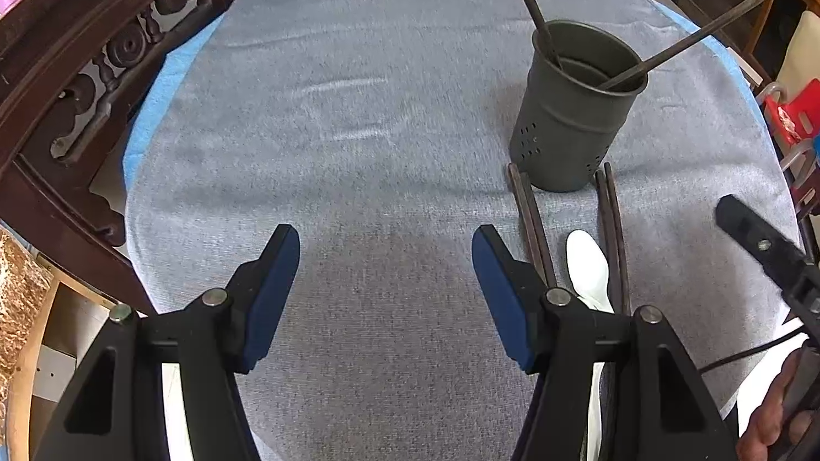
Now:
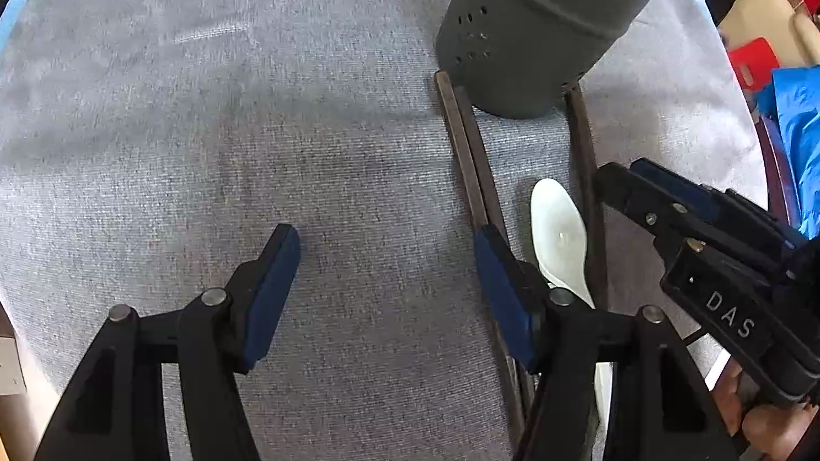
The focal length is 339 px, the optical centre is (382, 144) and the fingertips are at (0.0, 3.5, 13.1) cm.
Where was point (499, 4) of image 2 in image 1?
[541, 121]
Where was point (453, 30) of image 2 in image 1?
[518, 137]
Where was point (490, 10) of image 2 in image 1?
[537, 125]
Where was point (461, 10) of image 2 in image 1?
[522, 125]
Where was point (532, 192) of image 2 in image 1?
[568, 238]
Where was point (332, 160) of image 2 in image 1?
[446, 217]
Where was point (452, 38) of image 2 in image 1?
[518, 142]
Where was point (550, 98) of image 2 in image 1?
[583, 177]
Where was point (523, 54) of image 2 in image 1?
[560, 150]
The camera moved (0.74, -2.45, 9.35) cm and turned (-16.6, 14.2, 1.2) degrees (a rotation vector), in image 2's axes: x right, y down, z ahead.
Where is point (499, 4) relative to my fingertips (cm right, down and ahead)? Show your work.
Match in image 1: (541, 121)
Lens distortion: too large to triangulate
Depth ≈ 11.2 cm
Right of the camera ≈ 4.3 cm
Down from the camera ≈ -5.2 cm
From the fingertips = (right, down, depth) - fingertips = (4.3, -5.2, 11.2) - (0.0, 3.5, 13.1) = (4.3, -8.7, -1.9) cm
Between the fingers? no
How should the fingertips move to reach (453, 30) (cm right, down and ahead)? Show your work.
Match in image 1: (518, 137)
Lens distortion: too large to triangulate
Depth ≈ 14.4 cm
Right of the camera ≈ 3.2 cm
Down from the camera ≈ -5.1 cm
From the fingertips = (right, down, depth) - fingertips = (3.2, -5.1, 14.4) - (0.0, 3.5, 13.1) = (3.2, -8.6, 1.3) cm
Between the fingers? no
